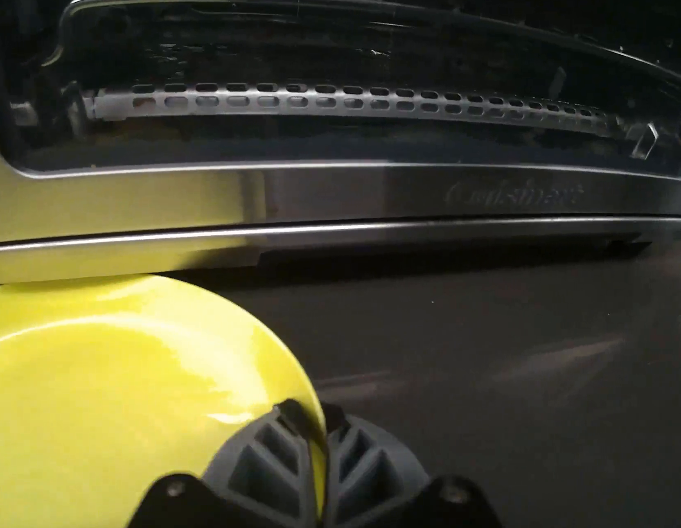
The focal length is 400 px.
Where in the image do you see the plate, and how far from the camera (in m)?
(22, 441), 0.110 m

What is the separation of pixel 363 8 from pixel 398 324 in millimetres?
124

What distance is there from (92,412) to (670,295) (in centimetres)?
31.8

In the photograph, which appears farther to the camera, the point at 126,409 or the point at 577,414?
the point at 577,414

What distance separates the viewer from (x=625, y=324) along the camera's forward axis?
0.678 ft

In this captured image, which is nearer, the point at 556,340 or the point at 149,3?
the point at 149,3

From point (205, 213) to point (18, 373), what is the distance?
3.66 inches

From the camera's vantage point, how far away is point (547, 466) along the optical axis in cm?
14.0

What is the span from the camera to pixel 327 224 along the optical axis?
140 millimetres

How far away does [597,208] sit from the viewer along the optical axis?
0.169 meters

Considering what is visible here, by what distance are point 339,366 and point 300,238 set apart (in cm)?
5.7

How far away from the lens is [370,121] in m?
0.160

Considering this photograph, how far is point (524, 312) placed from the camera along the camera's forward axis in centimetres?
20.0

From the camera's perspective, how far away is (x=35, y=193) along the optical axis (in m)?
0.102

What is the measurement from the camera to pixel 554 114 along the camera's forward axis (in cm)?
17.6

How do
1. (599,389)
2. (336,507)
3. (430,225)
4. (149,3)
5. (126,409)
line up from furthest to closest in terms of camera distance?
(599,389), (430,225), (126,409), (149,3), (336,507)

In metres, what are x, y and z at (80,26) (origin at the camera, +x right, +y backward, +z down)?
(-0.069, -0.095, -0.065)

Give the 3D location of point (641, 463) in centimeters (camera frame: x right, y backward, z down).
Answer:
(12.7, -14.5, 8.1)
